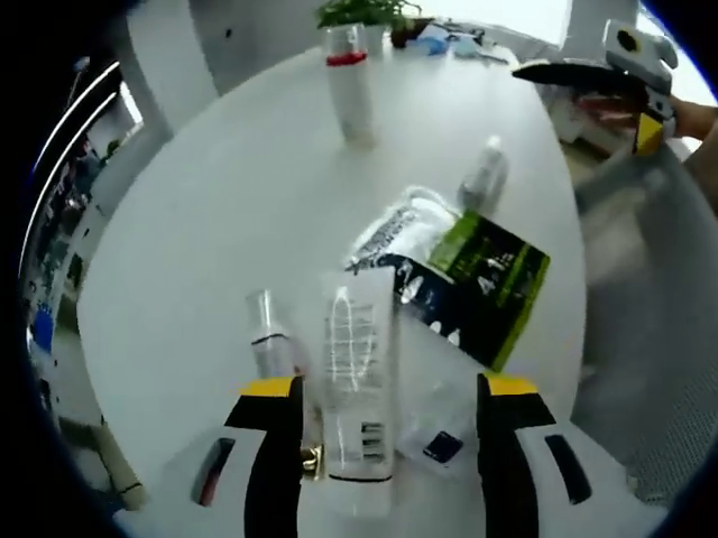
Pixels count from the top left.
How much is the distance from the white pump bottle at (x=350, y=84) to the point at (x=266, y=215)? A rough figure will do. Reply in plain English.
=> The point at (x=266, y=215) lies at a distance from the white pump bottle at (x=350, y=84) of about 17 centimeters.
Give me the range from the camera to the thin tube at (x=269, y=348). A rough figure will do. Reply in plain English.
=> The range from the camera to the thin tube at (x=269, y=348) is 15 centimeters.
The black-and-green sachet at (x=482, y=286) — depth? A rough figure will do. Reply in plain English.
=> The black-and-green sachet at (x=482, y=286) lies at roughly 18 centimeters from the camera.
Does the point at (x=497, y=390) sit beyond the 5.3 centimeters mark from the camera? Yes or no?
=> yes
